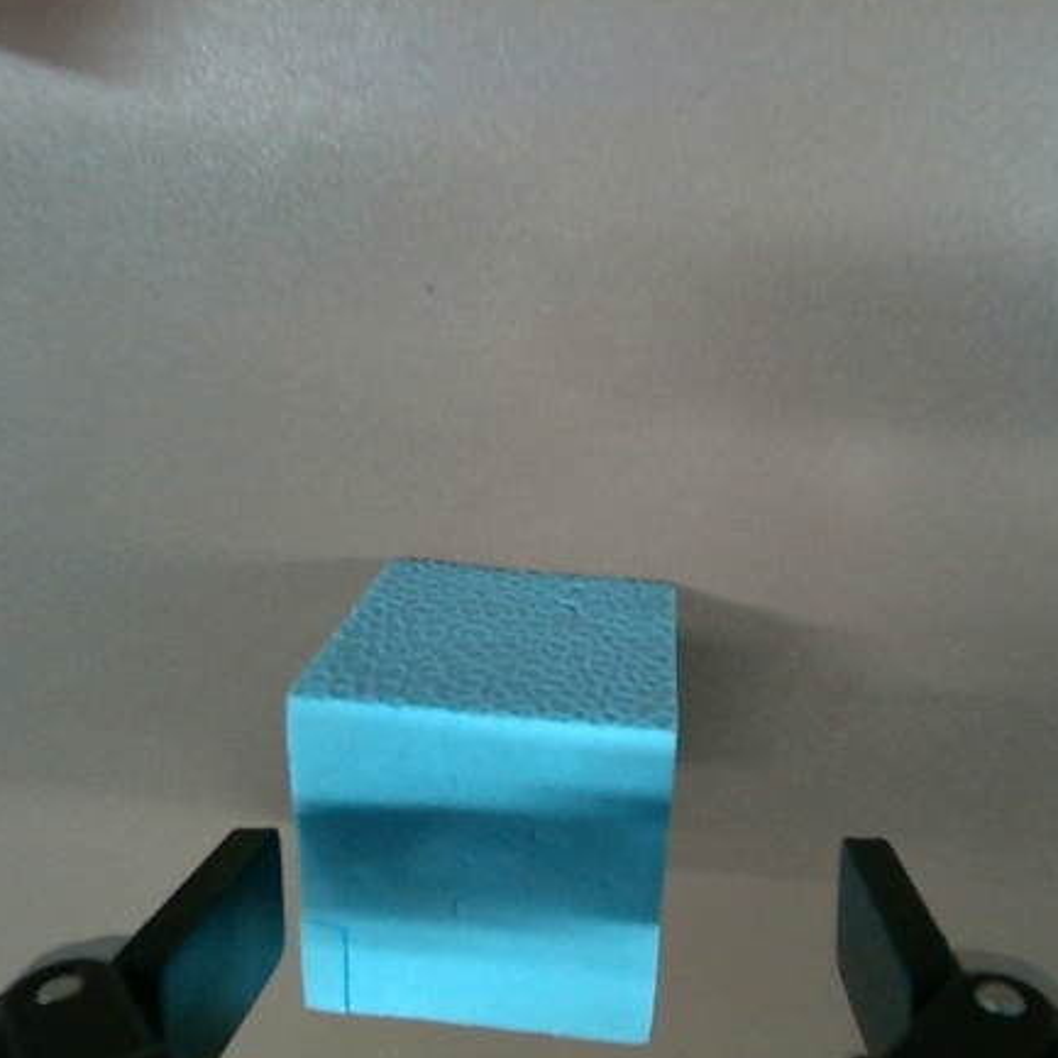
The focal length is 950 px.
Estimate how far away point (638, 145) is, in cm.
16.5
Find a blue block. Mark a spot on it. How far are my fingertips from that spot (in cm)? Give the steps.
Where the fingertips would meet: pixel (561, 884), depth ≈ 16.4 cm
Blue block: pixel (485, 722), depth ≈ 13.6 cm
Forward = object depth - fingertip depth = 13.6 - 16.4 = -2.8 cm
Right of the fingertips ≈ -0.9 cm
Down from the fingertips ≈ -3.4 cm
Straight-line distance = sqrt(forward^2 + right^2 + down^2) = sqrt((-2.8)^2 + (-0.9)^2 + (-3.4)^2) = 4.5 cm
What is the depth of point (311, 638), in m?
0.202
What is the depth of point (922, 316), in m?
0.172
